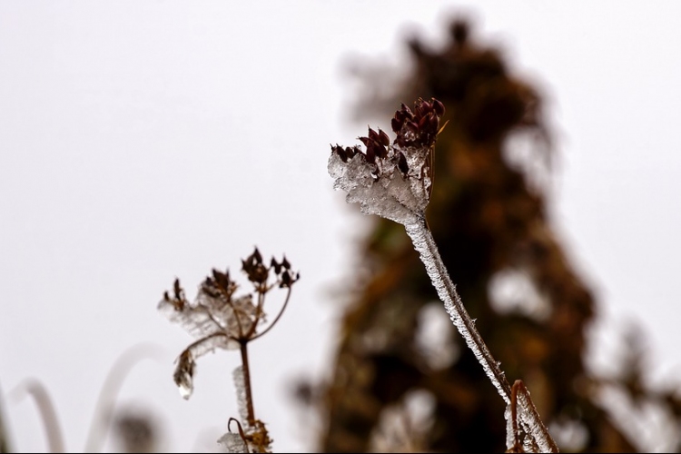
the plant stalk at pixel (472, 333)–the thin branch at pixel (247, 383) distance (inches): 3
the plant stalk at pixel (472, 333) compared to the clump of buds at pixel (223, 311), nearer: plant stalk
